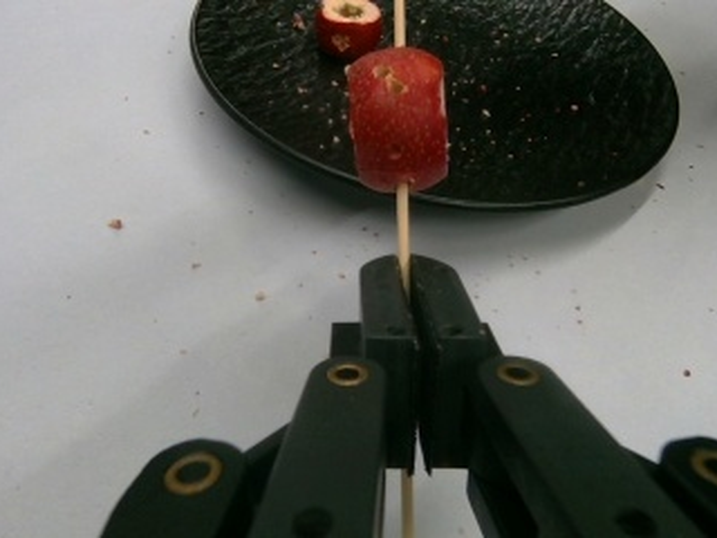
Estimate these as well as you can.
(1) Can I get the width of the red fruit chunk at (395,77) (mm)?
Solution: 17
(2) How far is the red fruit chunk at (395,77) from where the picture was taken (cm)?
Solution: 8.3
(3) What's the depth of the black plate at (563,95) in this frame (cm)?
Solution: 21.4
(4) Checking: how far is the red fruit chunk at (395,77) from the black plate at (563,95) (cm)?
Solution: 16.3
